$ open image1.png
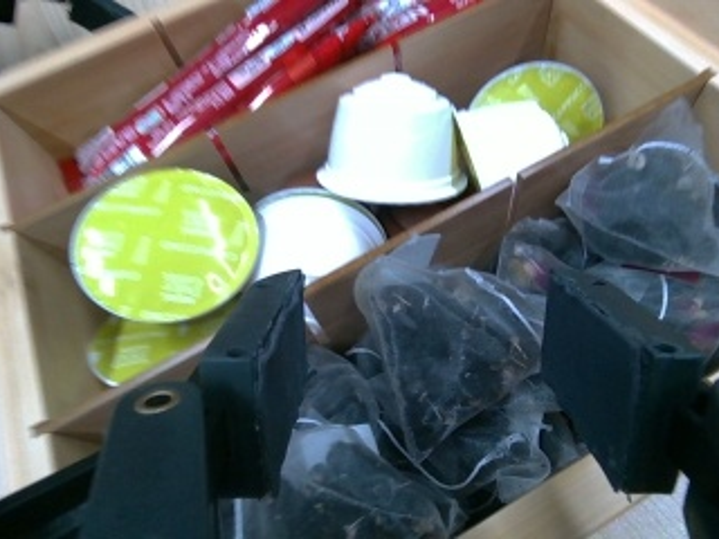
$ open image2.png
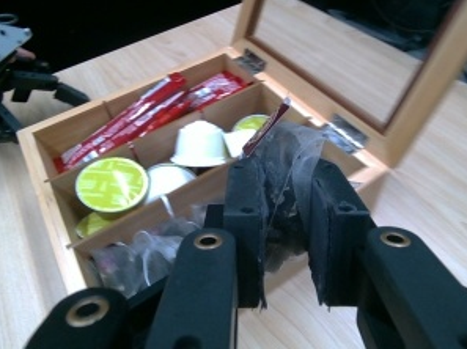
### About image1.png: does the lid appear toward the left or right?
left

